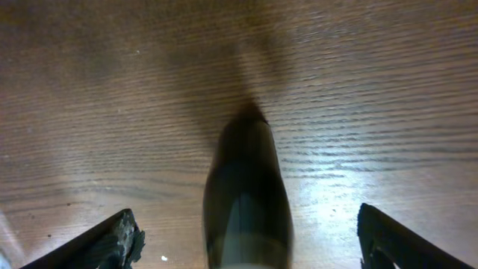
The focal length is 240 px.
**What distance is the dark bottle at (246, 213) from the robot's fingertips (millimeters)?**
21

